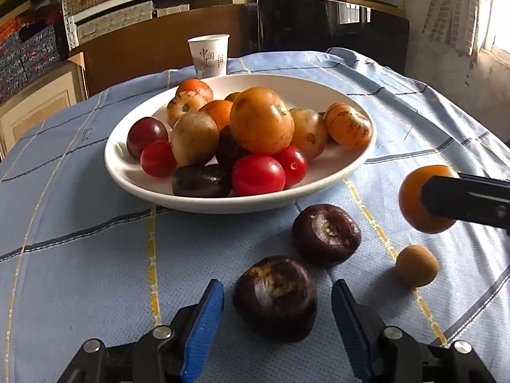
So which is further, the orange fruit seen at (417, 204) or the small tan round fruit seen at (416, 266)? the small tan round fruit
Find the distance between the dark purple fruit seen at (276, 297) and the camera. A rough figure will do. 0.12m
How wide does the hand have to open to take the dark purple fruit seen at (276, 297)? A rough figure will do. 0.04m
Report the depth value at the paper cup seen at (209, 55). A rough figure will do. 0.33m
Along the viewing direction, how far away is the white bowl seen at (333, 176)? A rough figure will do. 0.15m
